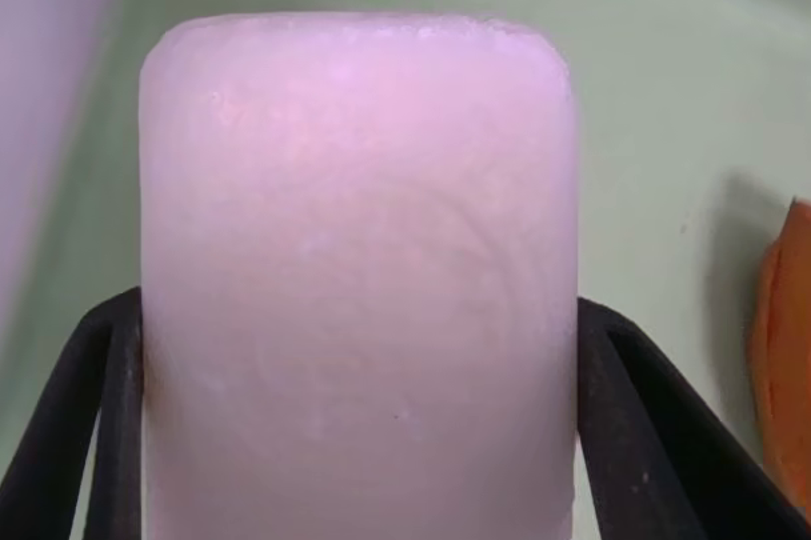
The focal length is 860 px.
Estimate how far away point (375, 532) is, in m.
0.13
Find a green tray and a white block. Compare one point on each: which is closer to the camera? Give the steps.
Green tray: pixel (770, 84), depth ≈ 22.6 cm
White block: pixel (362, 135), depth ≈ 12.1 cm
Compare the depths: 12.1 < 22.6
Answer: white block
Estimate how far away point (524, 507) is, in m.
0.13
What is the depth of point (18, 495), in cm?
9.5
